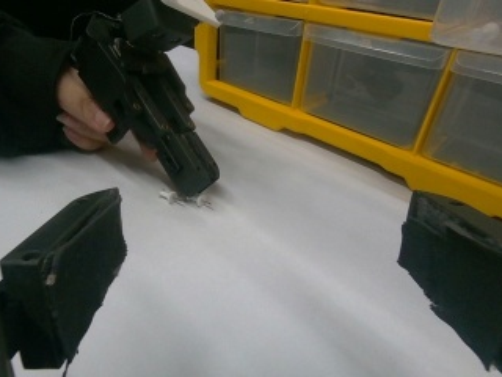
how wide would u say the storage box near (374, 74) is
Report lengths in m. No need to be exact. Leave out the unit. Answer: 0.11
What distance separates the storage box near (374, 74) from the camera (m)? No need to be exact. Leave out the unit. Answer: 0.28
